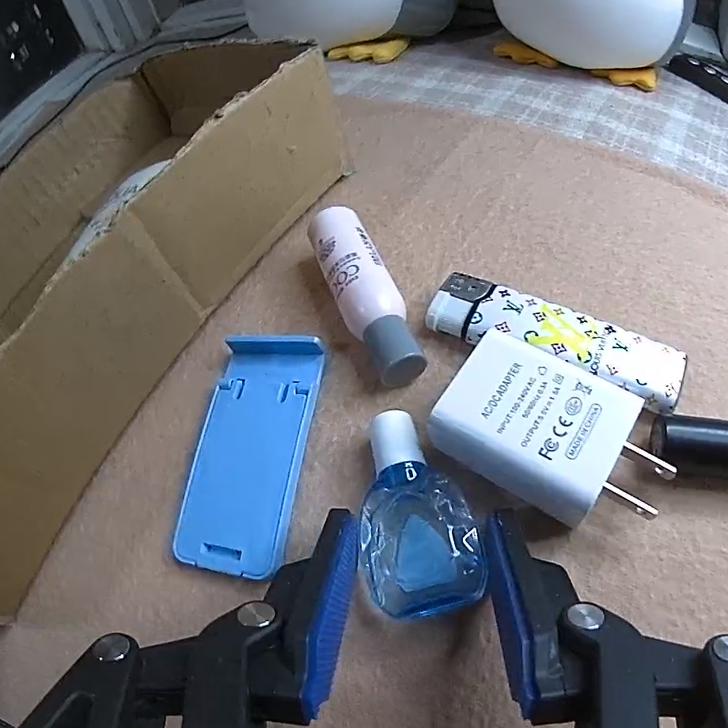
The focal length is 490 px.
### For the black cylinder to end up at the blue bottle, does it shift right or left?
left

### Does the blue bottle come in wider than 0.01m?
yes

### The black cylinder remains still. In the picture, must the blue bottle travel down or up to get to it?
up

